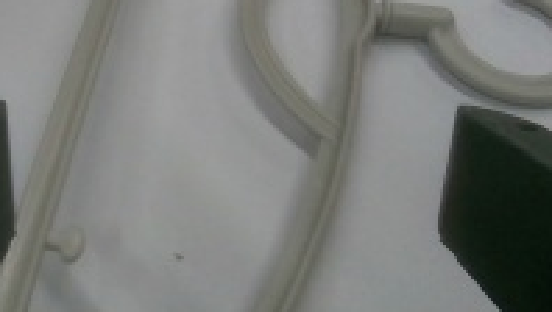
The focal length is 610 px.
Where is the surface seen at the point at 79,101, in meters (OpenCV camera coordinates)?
(-0.071, -0.019, 0.212)

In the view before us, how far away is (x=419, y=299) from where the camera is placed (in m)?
0.187

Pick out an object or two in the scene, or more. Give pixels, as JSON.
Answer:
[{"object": "hanger", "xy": [341, 40]}]

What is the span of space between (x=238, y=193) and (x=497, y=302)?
0.367ft

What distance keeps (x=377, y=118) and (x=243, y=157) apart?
50 millimetres

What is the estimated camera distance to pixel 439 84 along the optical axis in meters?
0.230

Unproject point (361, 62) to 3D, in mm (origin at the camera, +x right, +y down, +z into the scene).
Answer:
(30, -35, 229)

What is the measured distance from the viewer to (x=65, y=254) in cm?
18.1

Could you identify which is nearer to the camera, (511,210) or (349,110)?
(511,210)

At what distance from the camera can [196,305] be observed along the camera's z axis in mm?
178

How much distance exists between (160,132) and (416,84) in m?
0.094

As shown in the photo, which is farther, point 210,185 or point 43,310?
point 210,185

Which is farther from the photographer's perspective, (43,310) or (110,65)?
(110,65)

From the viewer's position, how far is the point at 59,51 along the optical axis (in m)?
0.224

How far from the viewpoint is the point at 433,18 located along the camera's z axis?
0.235 m

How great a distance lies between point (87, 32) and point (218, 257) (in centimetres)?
10.7

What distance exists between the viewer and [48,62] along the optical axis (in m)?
0.221

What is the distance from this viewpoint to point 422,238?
0.198 m
